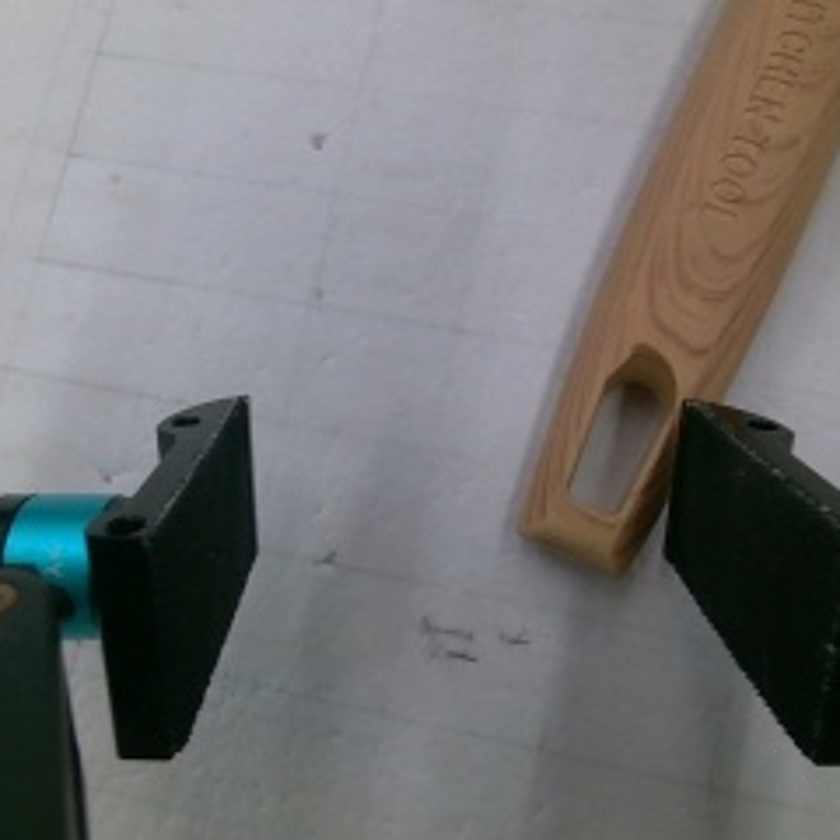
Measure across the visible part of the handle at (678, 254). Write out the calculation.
Real size ≈ 2.2 cm
Opposite edges: (626, 232), (770, 295)
Apparent size = √((770 - 626)² + (295 - 232)²) = 157 px
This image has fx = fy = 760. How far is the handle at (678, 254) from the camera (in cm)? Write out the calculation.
Distance from the camera = focal length · real size / apparent size = 760 · 2.2 / 157 = 10.6 cm
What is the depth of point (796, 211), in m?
0.107
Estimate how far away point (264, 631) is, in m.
0.112
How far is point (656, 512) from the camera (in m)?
0.108
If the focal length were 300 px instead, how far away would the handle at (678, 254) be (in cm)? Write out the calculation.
Distance from the camera = focal length · real size / apparent size = 300 · 2.2 / 157 = 4.2 cm
